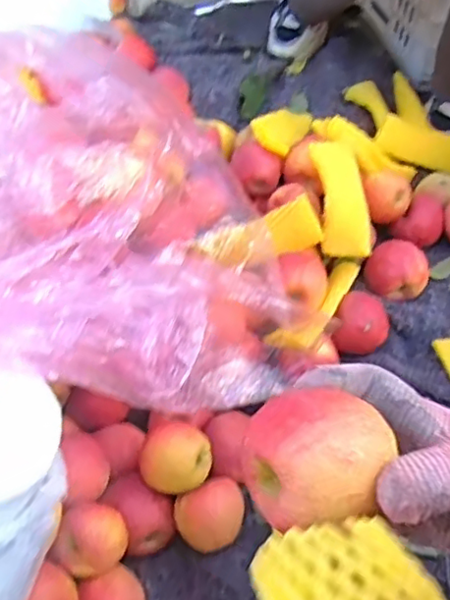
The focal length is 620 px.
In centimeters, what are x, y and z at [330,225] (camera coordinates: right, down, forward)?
(13.3, -9.4, 77.5)

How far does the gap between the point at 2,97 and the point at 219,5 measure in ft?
2.83

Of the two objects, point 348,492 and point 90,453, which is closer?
point 348,492

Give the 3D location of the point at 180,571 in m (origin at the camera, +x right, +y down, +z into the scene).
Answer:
(-0.047, 0.287, 0.678)

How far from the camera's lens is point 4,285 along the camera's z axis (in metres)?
0.48

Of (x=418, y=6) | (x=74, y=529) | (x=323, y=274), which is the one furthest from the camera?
(x=418, y=6)

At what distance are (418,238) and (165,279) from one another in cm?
44.7

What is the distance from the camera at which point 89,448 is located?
0.66m

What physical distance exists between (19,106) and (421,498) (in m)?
0.47

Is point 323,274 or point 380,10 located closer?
point 323,274

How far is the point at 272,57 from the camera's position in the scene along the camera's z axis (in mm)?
1167

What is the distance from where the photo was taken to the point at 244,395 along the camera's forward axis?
2.079 ft

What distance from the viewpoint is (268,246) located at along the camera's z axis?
70.7 cm

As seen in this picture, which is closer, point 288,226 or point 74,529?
point 74,529

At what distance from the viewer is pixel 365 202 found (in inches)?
31.62

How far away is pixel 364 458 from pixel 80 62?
1.918ft

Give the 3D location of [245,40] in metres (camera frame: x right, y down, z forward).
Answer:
(0.038, -0.497, 1.163)

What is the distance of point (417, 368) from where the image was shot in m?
0.75

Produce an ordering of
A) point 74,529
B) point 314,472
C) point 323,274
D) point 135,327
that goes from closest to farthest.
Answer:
point 314,472 → point 135,327 → point 74,529 → point 323,274

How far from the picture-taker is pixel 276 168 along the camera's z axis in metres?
0.84

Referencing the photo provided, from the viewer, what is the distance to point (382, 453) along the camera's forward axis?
289 mm

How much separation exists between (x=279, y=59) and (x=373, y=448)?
40.08 inches

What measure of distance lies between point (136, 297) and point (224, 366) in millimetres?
129
